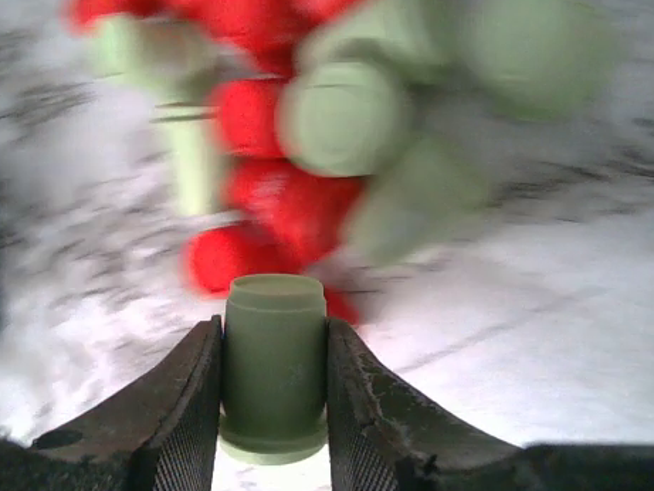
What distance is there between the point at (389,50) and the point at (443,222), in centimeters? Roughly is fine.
5 centimeters
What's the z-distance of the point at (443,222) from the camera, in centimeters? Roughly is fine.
18 centimeters
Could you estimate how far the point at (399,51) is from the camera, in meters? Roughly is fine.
0.17 meters
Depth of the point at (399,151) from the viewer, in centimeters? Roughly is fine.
17 centimeters
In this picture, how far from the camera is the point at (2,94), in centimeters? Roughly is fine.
31 centimeters
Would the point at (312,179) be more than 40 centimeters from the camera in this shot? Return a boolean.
false
